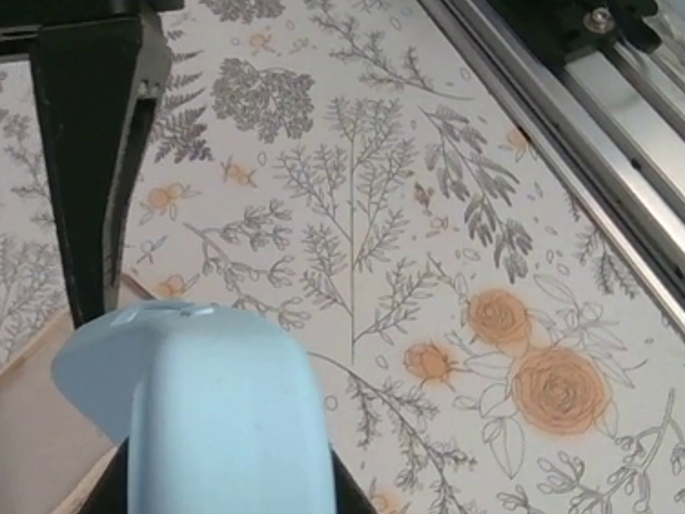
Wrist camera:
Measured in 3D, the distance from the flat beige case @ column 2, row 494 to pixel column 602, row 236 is 31 cm.
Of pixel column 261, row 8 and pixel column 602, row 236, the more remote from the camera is pixel column 261, row 8.
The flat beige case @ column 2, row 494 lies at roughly 36 cm from the camera.
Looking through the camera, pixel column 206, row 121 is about 45 cm away.
